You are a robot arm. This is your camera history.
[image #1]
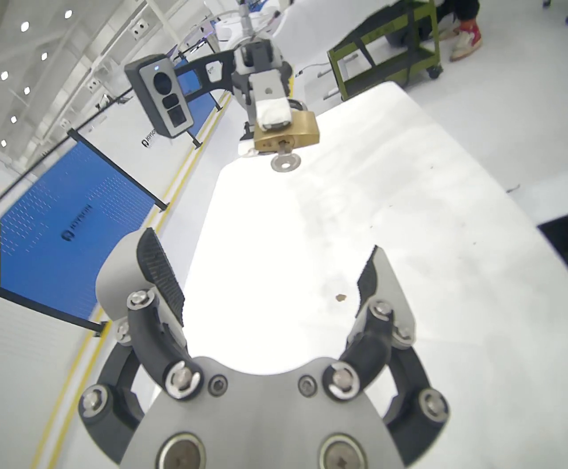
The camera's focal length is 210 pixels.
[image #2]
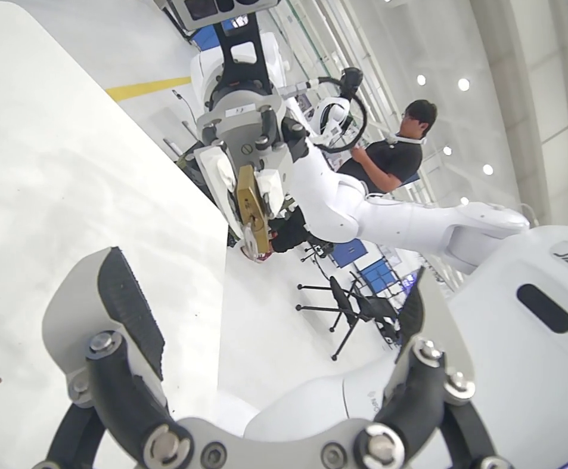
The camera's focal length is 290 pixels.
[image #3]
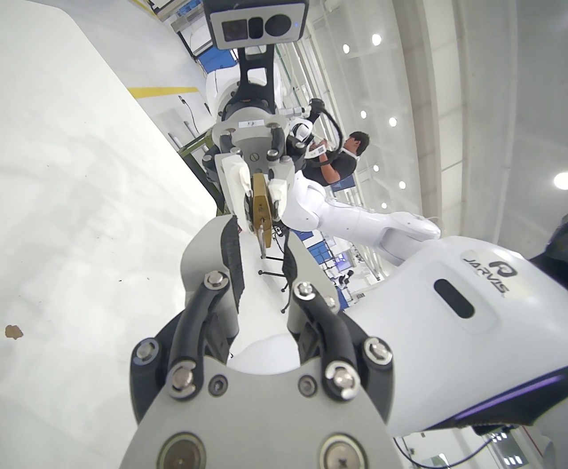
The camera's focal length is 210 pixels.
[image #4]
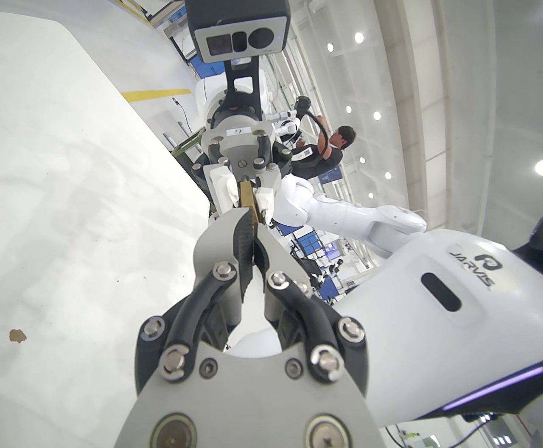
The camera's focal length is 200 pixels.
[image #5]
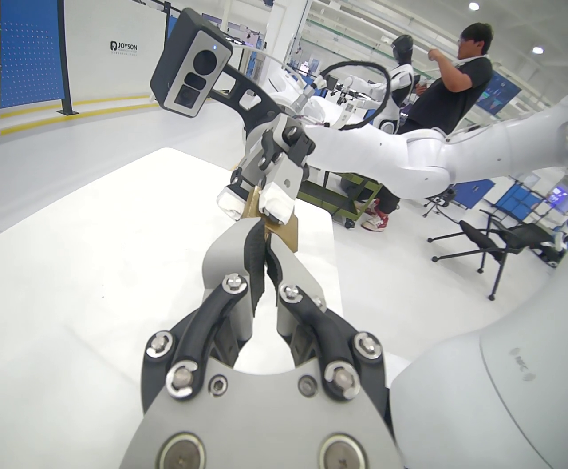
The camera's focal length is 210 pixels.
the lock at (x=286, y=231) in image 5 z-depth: 0.5 ft.
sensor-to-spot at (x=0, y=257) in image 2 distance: 0.8 ft.
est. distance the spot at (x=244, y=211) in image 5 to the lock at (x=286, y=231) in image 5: 0.1 ft.
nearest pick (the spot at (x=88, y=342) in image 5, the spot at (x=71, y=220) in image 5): The spot at (x=88, y=342) in image 5.
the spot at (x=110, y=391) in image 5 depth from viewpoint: 0.7 ft.
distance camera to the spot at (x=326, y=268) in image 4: 16.0 ft.
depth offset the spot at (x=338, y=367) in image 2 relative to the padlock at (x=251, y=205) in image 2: 8.7 ft.
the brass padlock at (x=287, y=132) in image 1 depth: 0.5 ft.
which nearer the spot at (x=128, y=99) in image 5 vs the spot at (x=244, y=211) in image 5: The spot at (x=244, y=211) in image 5.
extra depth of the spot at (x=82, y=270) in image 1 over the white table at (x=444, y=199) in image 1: 4.6 ft.
